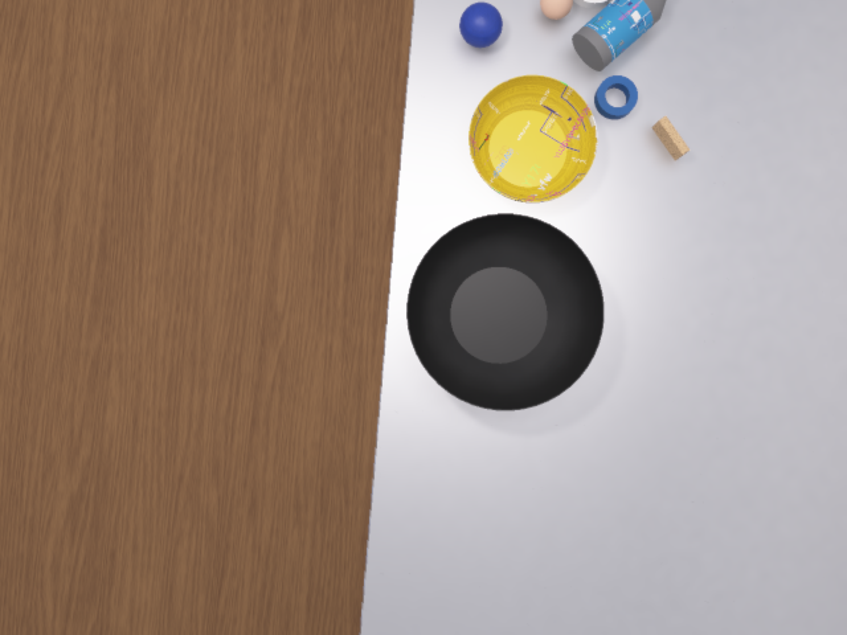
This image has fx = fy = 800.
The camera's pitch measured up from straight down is 3°.
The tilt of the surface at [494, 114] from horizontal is 47°.
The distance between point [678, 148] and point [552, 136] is 16.2cm.
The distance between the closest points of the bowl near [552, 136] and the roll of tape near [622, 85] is 3.4cm.
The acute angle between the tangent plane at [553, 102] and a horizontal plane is 50°.
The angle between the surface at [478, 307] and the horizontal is 0°.
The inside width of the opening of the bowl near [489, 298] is 23.7cm.
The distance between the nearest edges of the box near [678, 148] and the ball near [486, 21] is 23.5cm.
